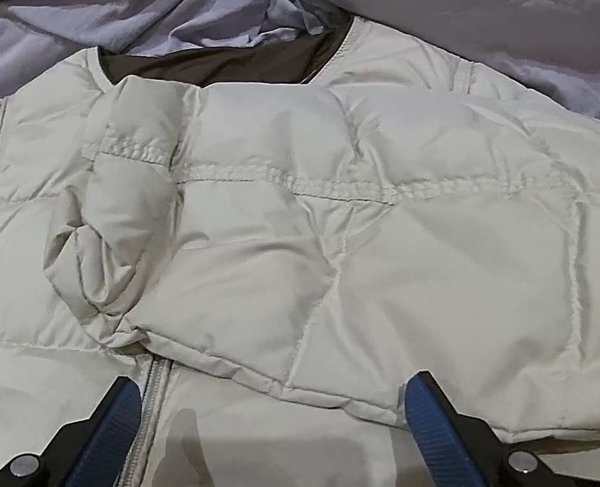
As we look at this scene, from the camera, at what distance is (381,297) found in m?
0.135

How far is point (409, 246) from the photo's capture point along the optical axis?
0.467 feet

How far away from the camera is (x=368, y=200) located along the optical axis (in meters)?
0.166

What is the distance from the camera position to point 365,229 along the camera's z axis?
0.519 feet

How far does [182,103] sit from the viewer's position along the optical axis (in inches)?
7.82

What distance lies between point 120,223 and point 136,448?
0.085 metres

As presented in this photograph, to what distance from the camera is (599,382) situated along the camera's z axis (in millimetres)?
93

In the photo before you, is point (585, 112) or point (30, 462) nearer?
point (30, 462)

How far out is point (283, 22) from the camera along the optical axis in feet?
0.927

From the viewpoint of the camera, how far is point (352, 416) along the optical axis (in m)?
0.116

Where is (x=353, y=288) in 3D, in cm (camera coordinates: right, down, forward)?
(1.9, 1.6, 14.5)

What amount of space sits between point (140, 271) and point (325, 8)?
22.7 centimetres

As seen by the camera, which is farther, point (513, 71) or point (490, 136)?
point (513, 71)

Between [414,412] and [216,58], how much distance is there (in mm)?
242

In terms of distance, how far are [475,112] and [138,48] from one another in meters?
0.244

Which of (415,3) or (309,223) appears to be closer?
(309,223)

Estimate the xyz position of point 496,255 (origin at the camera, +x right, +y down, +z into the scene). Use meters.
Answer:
(0.066, 0.003, 0.127)

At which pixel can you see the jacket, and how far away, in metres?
(274, 253), 0.153 metres
